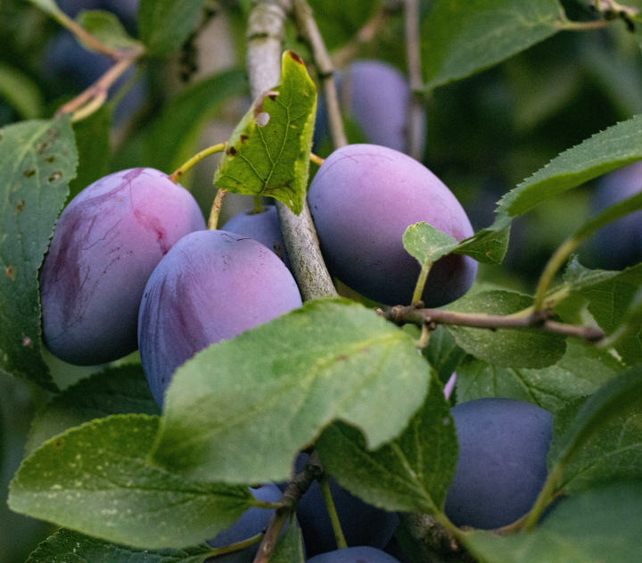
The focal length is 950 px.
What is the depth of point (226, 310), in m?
0.209
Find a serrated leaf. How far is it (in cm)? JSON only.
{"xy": [290, 391], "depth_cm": 17.5}
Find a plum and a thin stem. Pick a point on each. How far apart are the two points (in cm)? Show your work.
Plum: pixel (110, 262), depth ≈ 23.7 cm
Thin stem: pixel (332, 512), depth ≈ 21.1 cm
Gap across the image ≈ 7.8 cm
Depth gap = 23.7 - 21.1 = 2.6 cm
Distance = sqrt(gap across the image^2 + depth gap^2) = sqrt(7.8^2 + 2.6^2) = 8.2 cm
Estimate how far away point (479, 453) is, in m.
0.211
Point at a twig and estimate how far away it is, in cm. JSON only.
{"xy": [487, 321], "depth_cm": 19.6}
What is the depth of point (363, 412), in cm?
17.4
